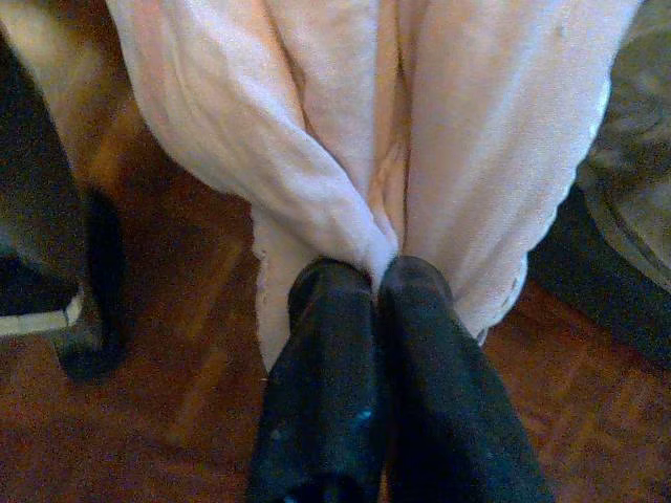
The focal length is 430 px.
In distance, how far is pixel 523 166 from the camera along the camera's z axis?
0.087 metres

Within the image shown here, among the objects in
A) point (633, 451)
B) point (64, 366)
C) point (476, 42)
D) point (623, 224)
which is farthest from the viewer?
point (633, 451)

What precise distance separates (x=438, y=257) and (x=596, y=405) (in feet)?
3.534

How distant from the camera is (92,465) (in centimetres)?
56.1

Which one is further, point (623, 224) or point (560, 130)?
point (623, 224)

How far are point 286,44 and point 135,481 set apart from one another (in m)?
0.689

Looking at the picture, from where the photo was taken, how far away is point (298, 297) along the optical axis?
0.076 m

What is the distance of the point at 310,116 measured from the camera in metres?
0.081

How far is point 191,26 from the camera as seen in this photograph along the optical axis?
74 millimetres

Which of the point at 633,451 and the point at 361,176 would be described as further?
the point at 633,451

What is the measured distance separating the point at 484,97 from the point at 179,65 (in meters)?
0.059

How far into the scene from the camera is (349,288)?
0.236 feet

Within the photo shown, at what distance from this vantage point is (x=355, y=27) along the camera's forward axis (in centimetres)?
7.6

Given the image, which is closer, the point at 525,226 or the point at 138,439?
the point at 525,226

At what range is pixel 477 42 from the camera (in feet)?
0.249

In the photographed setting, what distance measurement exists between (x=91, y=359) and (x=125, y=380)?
0.054 m

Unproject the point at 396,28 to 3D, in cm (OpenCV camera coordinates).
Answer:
(1.3, -4.4, 8.3)

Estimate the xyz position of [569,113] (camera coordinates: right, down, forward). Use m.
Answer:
(0.048, -0.027, 0.082)

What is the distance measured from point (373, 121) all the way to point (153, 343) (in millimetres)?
557

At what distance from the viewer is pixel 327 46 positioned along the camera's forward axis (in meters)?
0.075

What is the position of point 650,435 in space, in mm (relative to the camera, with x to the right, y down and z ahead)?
(823, 479, 1063)

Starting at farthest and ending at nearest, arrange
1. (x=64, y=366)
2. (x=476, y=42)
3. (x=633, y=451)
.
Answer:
(x=633, y=451), (x=64, y=366), (x=476, y=42)

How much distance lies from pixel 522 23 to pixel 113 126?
0.527 m
